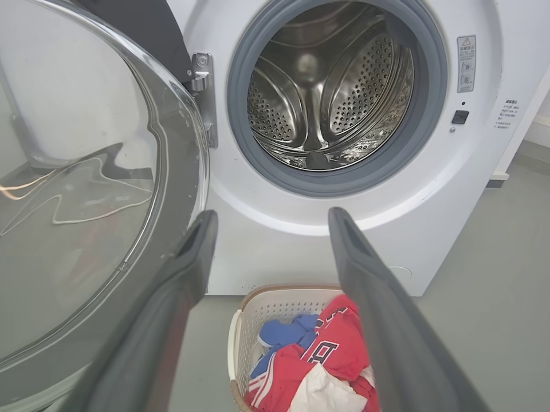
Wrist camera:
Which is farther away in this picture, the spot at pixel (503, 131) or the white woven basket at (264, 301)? The white woven basket at (264, 301)
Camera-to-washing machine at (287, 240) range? Approx. 57.1 cm
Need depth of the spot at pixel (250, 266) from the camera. Approx. 61.6 cm
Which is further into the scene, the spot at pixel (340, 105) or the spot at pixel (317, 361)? The spot at pixel (340, 105)
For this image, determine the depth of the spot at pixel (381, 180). Approx. 51.4 cm
